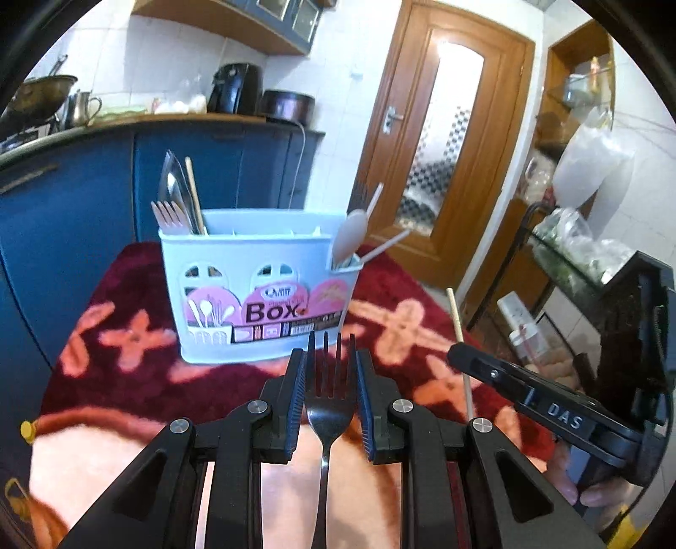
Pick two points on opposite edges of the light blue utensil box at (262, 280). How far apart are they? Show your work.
True size ≈ 16.2 cm
Opposite edges: (256, 208), (270, 359)
Apparent size = √((270 − 256)² + (359 − 208)²) = 152 px
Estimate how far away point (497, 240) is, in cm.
135.0
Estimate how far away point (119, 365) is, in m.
0.20
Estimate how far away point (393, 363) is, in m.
0.30
